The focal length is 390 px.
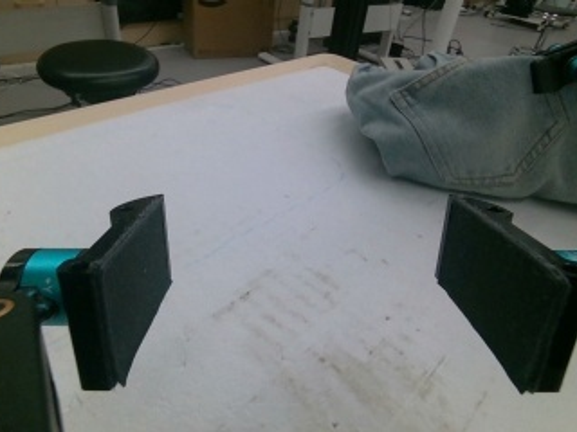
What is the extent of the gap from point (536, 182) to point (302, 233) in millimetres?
197

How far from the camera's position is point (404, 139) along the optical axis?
12.45 inches

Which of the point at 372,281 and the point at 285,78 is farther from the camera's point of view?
the point at 285,78

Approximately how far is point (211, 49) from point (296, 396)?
2600 millimetres

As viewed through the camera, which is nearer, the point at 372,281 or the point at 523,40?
the point at 372,281

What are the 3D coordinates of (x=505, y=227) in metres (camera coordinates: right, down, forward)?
(0.047, 0.003, 0.086)

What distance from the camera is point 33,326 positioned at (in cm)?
5.9

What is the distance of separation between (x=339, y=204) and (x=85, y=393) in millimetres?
203

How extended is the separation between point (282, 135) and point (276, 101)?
8.1 cm

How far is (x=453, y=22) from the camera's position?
80.18 inches

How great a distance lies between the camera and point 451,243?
10.5cm

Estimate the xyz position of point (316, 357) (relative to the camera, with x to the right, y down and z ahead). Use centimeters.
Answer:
(1.4, 7.0, 19.5)

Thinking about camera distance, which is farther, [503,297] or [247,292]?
[247,292]

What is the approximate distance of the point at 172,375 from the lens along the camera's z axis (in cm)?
17.8

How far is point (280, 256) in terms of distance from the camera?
9.74 inches

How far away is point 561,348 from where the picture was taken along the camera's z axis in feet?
0.24

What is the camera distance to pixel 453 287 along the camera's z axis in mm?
103
